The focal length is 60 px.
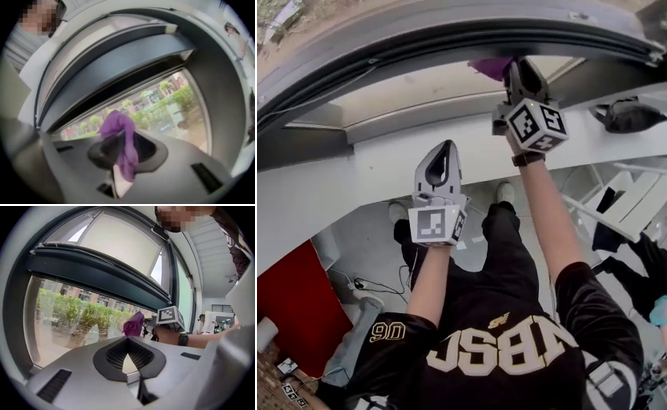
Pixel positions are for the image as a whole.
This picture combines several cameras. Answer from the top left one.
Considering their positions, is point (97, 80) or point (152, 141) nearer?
point (152, 141)

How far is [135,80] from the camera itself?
0.12 metres

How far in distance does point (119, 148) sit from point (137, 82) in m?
0.13

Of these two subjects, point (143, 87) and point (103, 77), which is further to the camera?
point (143, 87)

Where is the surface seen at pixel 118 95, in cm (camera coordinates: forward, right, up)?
(13.0, -2.3, 1.1)

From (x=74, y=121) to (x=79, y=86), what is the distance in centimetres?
12.9

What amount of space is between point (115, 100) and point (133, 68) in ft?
0.29

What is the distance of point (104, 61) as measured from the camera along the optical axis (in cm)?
8.3

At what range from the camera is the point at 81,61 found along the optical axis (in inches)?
3.24

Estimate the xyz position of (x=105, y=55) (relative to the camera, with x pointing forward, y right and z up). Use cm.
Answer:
(8.5, -3.9, 7.7)

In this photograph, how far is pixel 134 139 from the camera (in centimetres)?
9.7

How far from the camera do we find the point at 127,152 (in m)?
0.09

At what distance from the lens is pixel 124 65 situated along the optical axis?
76 mm

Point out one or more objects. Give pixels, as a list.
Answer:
- glass (171, 100)

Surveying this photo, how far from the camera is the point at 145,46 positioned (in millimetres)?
75

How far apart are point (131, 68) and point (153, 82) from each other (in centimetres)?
8.4

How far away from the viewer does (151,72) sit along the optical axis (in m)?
0.11

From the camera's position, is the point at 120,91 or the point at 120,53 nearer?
the point at 120,53
